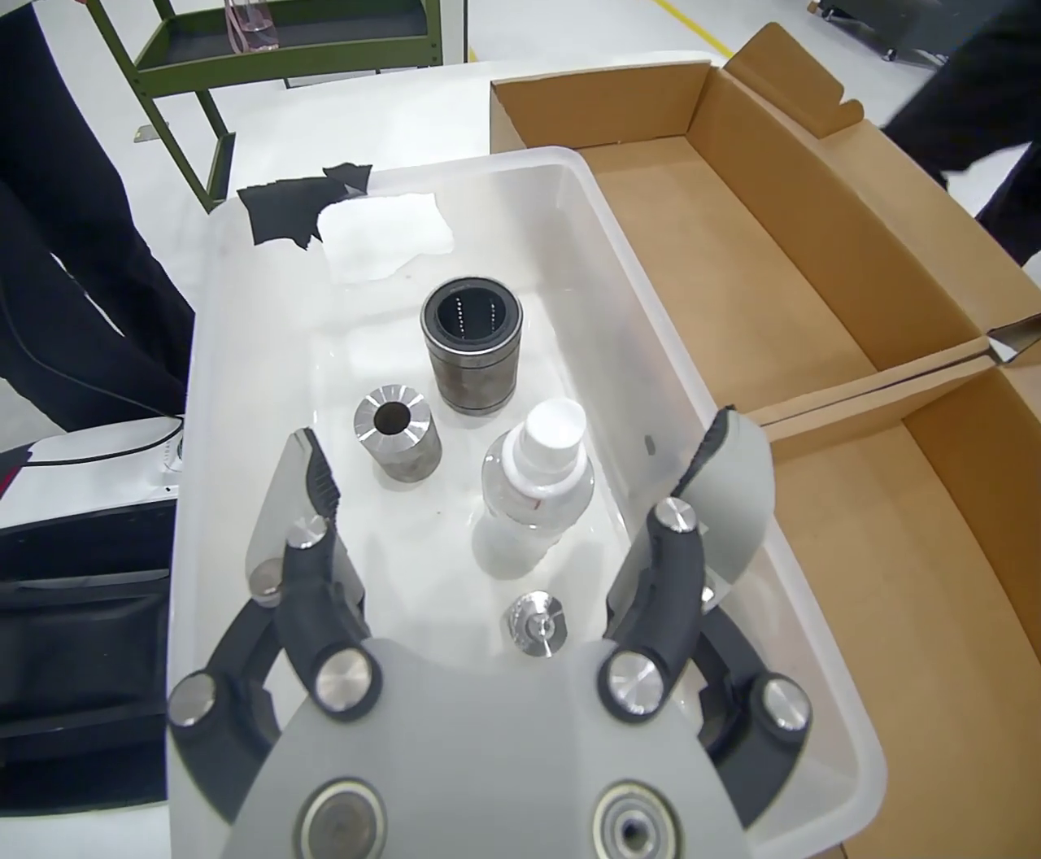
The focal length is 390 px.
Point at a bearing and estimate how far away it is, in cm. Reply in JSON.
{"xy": [472, 342], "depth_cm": 18.7}
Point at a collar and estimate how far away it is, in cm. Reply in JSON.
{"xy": [398, 431], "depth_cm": 19.4}
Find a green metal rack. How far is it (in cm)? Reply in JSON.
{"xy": [293, 50], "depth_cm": 74.8}
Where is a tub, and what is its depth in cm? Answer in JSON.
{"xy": [620, 246], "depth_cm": 17.9}
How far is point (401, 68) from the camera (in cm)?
90.8
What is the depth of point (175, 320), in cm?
65.7
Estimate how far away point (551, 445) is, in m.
0.097
